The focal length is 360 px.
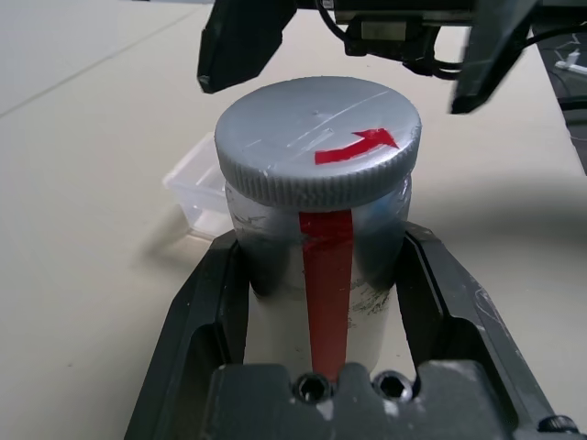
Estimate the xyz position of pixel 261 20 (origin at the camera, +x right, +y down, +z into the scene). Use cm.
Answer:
(-1.2, -7.9, 14.1)

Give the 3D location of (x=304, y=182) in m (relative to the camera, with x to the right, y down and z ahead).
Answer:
(0.002, -0.008, 0.073)

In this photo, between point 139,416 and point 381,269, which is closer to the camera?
point 139,416

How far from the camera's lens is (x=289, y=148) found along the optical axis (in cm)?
7.9

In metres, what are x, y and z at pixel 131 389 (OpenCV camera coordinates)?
(-0.081, 0.085, 0.184)

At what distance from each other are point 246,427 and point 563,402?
196mm

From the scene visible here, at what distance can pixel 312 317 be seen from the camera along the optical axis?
101 mm

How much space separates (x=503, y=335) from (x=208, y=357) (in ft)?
0.204

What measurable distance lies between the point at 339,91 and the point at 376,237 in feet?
0.132

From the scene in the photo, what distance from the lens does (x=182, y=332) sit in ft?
0.253

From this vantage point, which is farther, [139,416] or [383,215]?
[383,215]

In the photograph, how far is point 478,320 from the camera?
0.251 feet

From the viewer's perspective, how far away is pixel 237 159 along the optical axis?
78 millimetres

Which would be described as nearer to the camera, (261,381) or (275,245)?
(261,381)

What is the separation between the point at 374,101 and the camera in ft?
0.302

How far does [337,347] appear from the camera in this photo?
4.39 inches

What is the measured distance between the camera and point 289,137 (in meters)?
0.082

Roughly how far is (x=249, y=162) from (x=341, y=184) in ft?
0.064

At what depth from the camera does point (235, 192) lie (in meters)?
0.087

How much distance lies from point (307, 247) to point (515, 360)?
1.84 inches

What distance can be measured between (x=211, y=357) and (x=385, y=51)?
0.159 m
